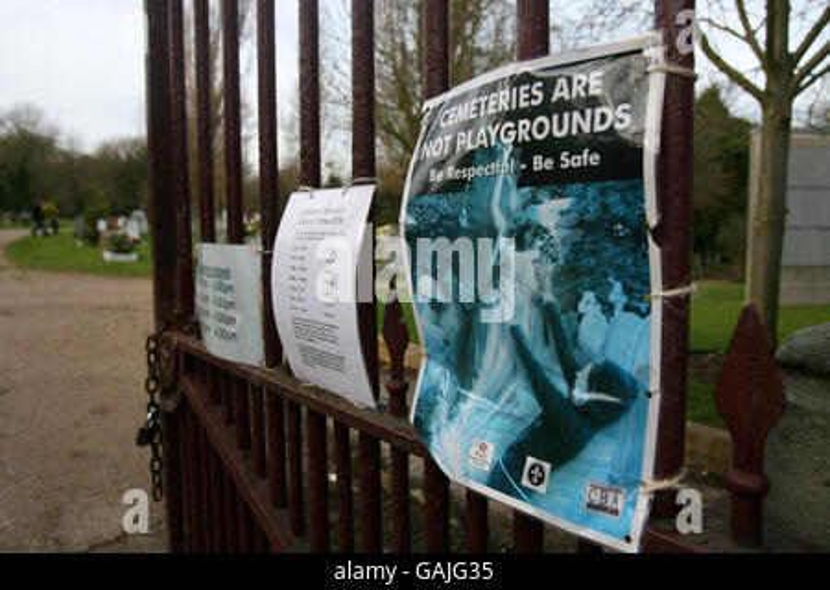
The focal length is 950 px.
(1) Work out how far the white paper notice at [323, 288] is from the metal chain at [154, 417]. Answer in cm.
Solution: Roughly 103 cm
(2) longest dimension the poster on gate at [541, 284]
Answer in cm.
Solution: Roughly 56 cm
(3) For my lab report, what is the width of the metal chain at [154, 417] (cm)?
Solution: Roughly 4 cm
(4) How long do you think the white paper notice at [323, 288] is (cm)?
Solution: Roughly 30 cm
